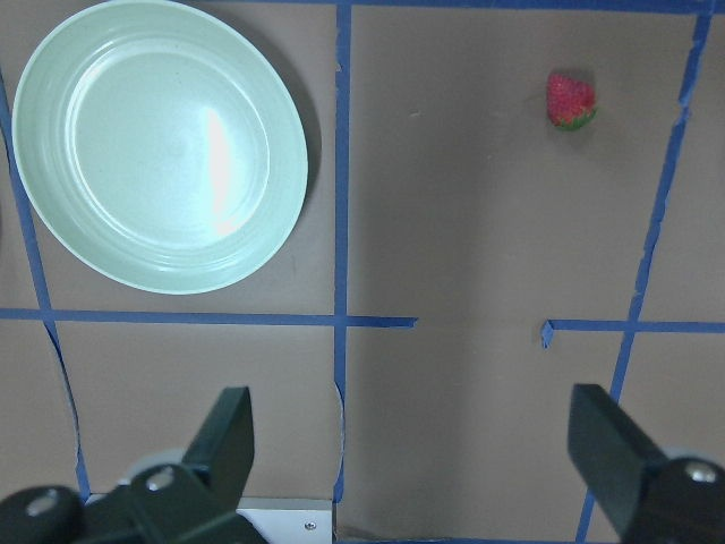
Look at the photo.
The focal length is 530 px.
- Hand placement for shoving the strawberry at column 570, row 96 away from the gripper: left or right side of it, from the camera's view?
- Left.
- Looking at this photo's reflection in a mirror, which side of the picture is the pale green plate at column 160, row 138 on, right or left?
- Right.
